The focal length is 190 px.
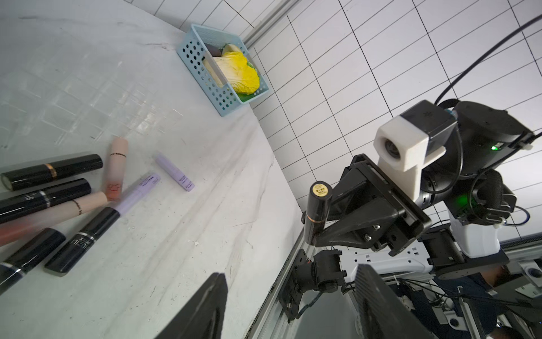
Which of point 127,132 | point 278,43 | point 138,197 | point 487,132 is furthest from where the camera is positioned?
point 278,43

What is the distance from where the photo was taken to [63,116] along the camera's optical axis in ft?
0.834

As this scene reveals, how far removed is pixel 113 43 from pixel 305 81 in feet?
1.858

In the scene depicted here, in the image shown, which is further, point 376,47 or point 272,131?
point 272,131

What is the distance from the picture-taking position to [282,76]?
0.761 meters

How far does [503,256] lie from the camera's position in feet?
1.023

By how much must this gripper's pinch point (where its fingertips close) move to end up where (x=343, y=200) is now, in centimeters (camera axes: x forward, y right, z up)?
(11.8, 7.1, 1.9)

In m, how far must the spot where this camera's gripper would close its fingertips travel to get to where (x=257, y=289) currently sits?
0.389

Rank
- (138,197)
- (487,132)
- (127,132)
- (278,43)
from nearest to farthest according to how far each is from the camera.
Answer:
(487,132)
(138,197)
(127,132)
(278,43)

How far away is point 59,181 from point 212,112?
1.146 ft

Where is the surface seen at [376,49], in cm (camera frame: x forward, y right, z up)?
(63.3, 31.8, 37.7)

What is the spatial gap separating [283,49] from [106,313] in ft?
2.681

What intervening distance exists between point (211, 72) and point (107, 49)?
0.202 metres

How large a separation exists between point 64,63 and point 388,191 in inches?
18.30

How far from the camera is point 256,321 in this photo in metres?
0.396

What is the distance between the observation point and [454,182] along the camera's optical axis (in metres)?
0.214

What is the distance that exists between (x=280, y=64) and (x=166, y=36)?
1.317 ft

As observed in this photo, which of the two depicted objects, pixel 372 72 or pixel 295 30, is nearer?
pixel 372 72

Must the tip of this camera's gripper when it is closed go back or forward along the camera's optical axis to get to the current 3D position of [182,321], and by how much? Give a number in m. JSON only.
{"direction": "back", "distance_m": 0.031}

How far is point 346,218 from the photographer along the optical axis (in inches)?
7.49

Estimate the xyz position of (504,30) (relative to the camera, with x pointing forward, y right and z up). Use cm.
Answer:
(52.2, 61.4, 36.2)

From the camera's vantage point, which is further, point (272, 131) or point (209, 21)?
point (272, 131)

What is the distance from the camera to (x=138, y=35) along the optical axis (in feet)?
1.344

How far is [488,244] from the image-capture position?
0.249 m

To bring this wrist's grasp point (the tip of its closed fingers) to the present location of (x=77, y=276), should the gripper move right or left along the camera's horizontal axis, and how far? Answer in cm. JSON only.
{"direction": "left", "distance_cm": 22.6}

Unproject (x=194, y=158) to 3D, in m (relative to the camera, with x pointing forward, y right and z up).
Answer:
(0.416, -0.187, 0.025)

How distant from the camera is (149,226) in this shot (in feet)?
0.958
